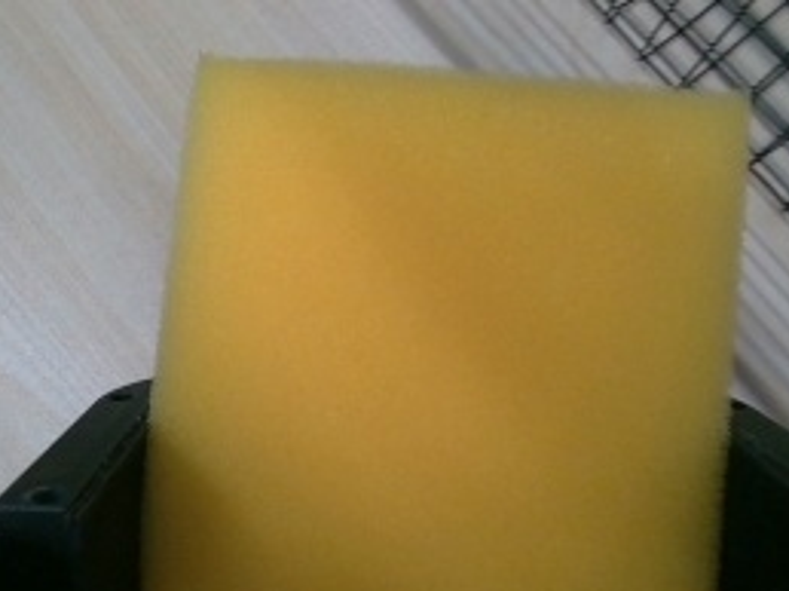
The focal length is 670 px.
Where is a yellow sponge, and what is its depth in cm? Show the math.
Pixel: (441, 399)
Opposite edges: (155, 393), (722, 435)
Size in pixels = √((722 − 155)² + (435 − 393)²) = 569 px
True size ≈ 6.8 cm
Distance = focal length × true size ÷ size in pixels = 670 × 6.8 ÷ 569 = 8.0 cm
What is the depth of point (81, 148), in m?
0.179
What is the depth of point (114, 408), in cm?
8.6
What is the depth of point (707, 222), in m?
0.076
